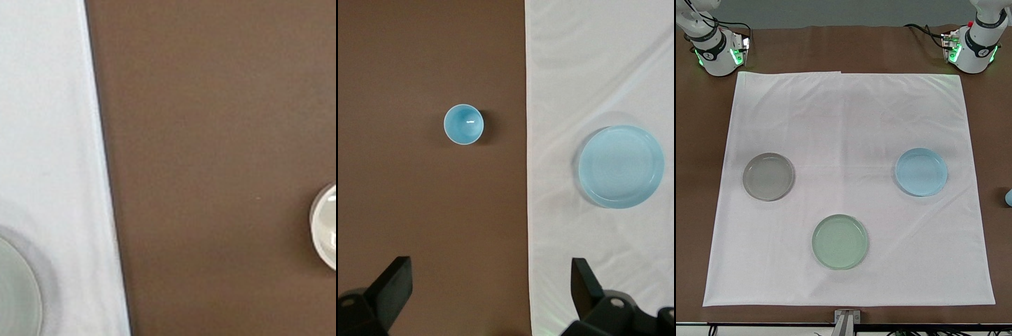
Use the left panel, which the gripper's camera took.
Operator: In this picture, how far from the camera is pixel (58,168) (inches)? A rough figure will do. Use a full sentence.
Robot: Along the camera's viewing axis, pixel (58,168) is 26 in out.
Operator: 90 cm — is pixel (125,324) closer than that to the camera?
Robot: Yes.
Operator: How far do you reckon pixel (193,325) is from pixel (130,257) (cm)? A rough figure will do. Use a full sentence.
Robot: Measured in 3D, the distance from pixel (193,325) to pixel (130,257) is 10 cm.
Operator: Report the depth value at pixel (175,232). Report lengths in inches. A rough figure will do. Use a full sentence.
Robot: The estimated depth of pixel (175,232) from the camera is 26 in.
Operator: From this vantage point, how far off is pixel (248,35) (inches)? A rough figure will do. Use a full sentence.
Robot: In this image, the depth of pixel (248,35) is roughly 25 in.
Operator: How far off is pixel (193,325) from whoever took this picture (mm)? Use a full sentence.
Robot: The estimated depth of pixel (193,325) from the camera is 657 mm.
